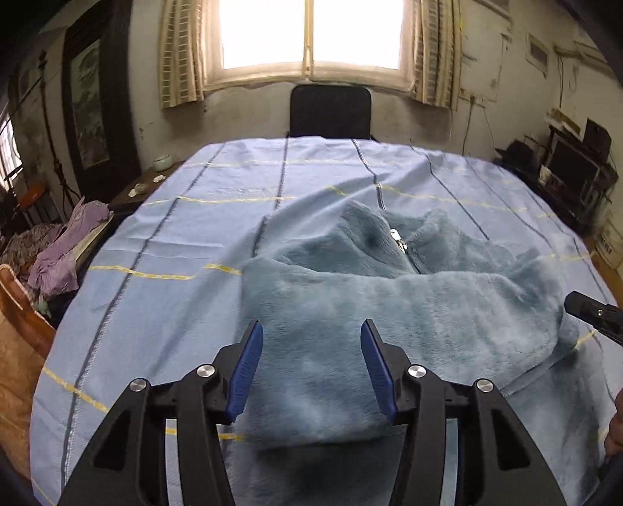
Report the depth value at the large grey-blue fleece jacket at (389, 303). A rough figure will do. Write numbers in words. Answer: one hundred seventy-five millimetres
between pixel (494, 185) and pixel (199, 279) which is further from camera Answer: pixel (494, 185)
how far between the large grey-blue fleece jacket at (389, 303) and pixel (199, 279)
A rough figure will do. Write numbers in words. Answer: one hundred eighty-three millimetres
Less than 180 millimetres from the camera: is that where pixel (345, 416) is? Answer: yes
Depth check: which is nearer the camera, pixel (156, 292) or pixel (410, 144)? Answer: pixel (156, 292)
